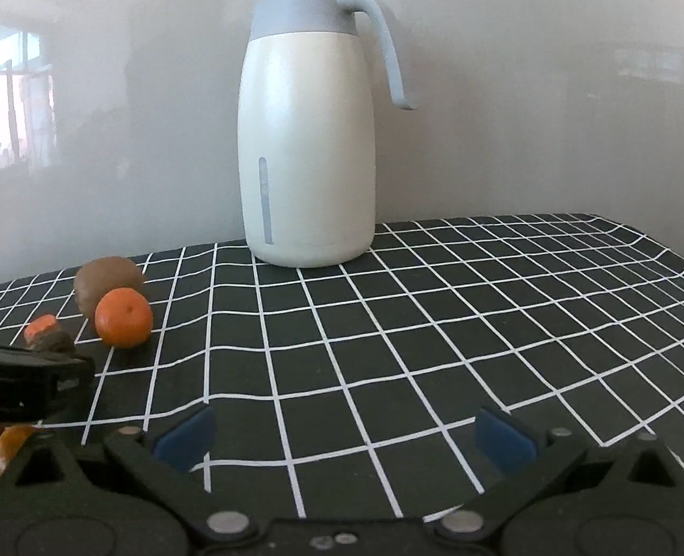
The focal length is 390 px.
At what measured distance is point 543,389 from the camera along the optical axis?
8.16 inches

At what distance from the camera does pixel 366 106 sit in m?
0.33

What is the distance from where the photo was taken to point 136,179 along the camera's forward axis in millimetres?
406

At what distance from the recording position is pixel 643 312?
28.0 cm

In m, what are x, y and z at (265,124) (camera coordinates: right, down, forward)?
(-0.064, -0.130, 0.314)

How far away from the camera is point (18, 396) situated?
12.9cm

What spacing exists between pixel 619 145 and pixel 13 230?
0.91 m

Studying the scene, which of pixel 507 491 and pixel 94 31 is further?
pixel 94 31

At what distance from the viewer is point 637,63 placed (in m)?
0.47

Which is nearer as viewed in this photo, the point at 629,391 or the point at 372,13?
the point at 629,391

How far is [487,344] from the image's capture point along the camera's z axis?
251mm

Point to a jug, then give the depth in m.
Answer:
[308,155], 0.317 m

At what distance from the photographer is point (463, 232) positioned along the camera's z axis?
45.0cm

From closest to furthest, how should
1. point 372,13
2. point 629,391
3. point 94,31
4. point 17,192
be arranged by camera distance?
1. point 629,391
2. point 372,13
3. point 94,31
4. point 17,192

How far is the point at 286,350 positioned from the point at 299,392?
0.04 metres

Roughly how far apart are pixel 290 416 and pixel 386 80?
0.38 metres

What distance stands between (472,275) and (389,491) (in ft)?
0.77

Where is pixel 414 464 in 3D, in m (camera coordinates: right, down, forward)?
(0.033, 0.085, 0.167)
